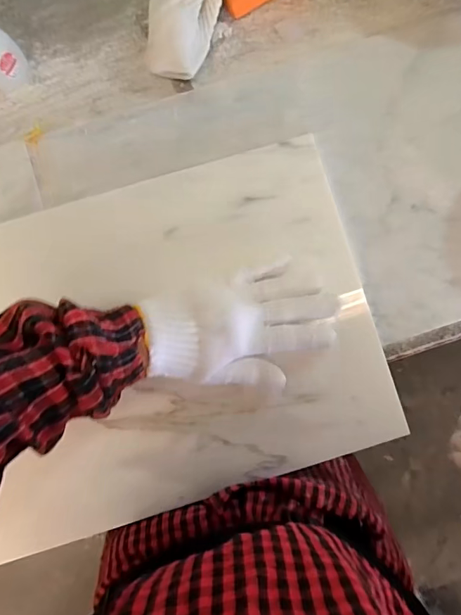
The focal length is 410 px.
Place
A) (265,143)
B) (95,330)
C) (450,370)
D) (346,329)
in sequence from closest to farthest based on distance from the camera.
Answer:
(95,330), (346,329), (265,143), (450,370)

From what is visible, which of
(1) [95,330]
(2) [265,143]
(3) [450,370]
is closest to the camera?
(1) [95,330]

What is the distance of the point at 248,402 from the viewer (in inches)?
15.06

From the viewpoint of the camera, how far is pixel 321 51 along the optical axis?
0.42 m

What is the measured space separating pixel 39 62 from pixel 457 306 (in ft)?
1.61

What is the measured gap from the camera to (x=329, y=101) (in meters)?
0.41

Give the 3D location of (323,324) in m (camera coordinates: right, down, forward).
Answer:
(0.084, 0.014, 0.363)

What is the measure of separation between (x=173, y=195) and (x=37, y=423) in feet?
0.76

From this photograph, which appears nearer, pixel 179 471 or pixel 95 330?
pixel 95 330

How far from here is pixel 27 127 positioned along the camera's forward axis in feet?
1.44

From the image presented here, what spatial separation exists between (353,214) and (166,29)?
0.25 meters

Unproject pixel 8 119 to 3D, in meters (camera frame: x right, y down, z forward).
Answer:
(-0.226, -0.193, 0.443)

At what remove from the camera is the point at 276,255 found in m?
0.39

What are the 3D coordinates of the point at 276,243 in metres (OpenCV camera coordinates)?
(0.045, -0.061, 0.391)

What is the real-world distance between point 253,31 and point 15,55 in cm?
23.9

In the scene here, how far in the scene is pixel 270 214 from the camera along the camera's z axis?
39.7 cm

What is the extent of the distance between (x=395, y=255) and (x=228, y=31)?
0.29 m

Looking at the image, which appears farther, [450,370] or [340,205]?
[450,370]

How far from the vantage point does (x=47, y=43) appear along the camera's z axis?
44.6cm

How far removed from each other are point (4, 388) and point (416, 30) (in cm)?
50.1

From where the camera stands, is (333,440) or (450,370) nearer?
(333,440)

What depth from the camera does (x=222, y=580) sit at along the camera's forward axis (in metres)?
0.20

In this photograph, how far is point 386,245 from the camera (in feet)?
1.30
